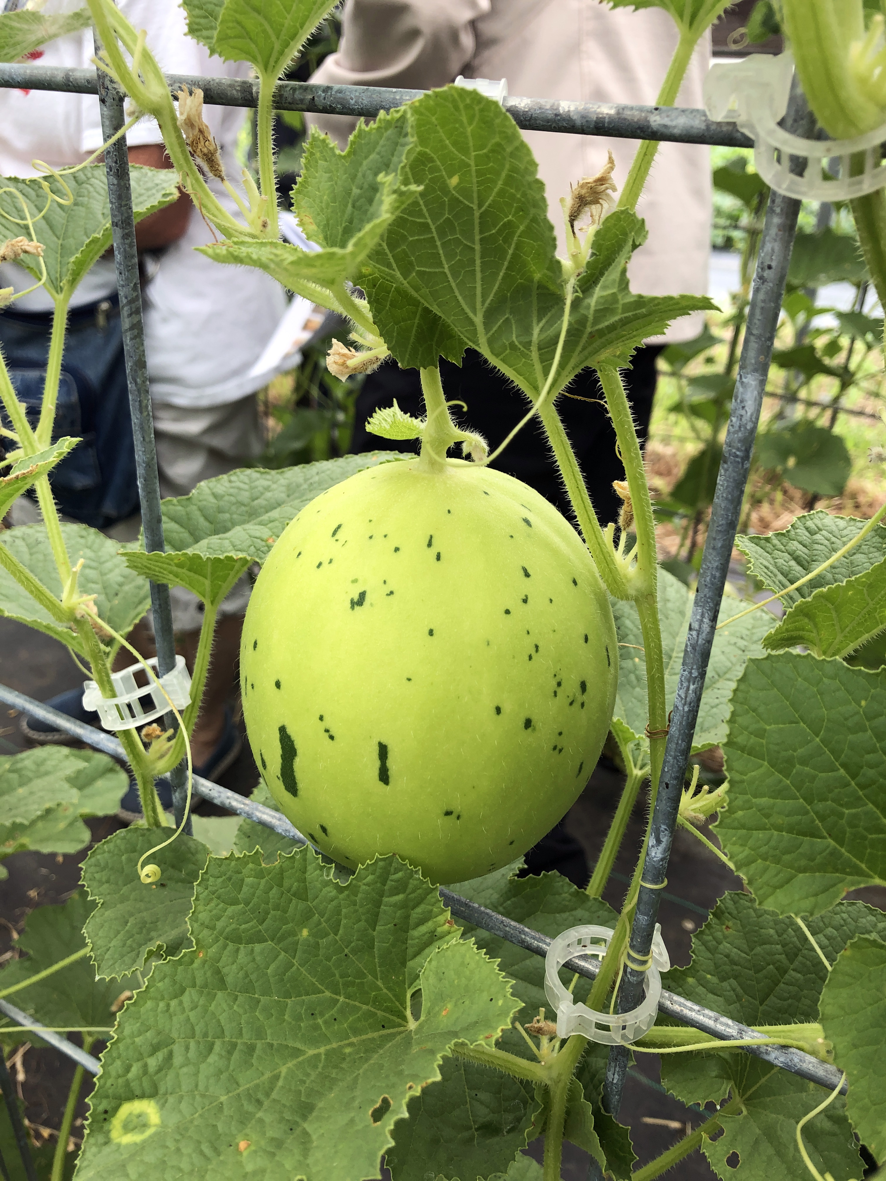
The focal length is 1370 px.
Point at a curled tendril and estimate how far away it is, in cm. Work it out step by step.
Position in the image: (151, 868)
Opposite edges: (118, 632), (158, 880)
Size in the image = sqrt((158 - 118)^2 + (880 - 632)^2) = 251 px
Actual size: about 8.6 cm
Depth = focal length * actual size / size in the image = 1370 * 8.6 / 251 = 46.9 cm
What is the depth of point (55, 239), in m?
0.514
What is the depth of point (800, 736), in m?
0.361
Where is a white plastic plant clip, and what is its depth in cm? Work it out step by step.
Position in the image: (591, 1016)
Opposite edges: (548, 947), (651, 1027)
Size in the image = sqrt((651 - 548)^2 + (1027 - 947)^2) = 130 px
Actual size: about 3.9 cm
Depth = focal length * actual size / size in the image = 1370 * 3.9 / 130 = 41.1 cm
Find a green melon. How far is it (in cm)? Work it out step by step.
Position in the image: (429, 669)
Opposite edges: (418, 863), (447, 463)
Size in the image = sqrt((447 - 418)^2 + (863 - 463)^2) = 401 px
Actual size: about 11.5 cm
Depth = focal length * actual size / size in the image = 1370 * 11.5 / 401 = 39.3 cm
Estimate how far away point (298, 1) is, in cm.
36.4
